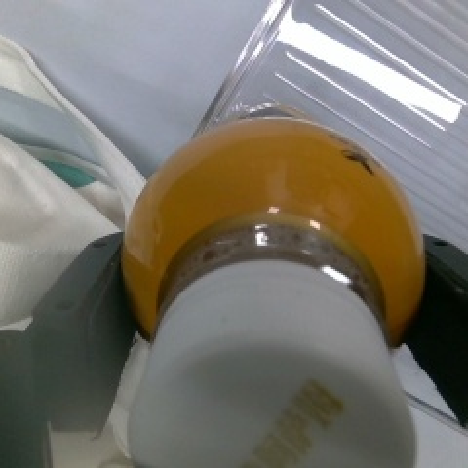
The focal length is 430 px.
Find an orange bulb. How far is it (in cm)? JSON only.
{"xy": [273, 170], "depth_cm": 7.5}
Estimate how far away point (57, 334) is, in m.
0.07
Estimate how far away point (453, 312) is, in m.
0.08
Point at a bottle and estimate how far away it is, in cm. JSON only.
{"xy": [273, 250], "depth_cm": 6.7}
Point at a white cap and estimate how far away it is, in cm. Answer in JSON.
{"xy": [270, 390], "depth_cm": 5.3}
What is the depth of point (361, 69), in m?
0.19
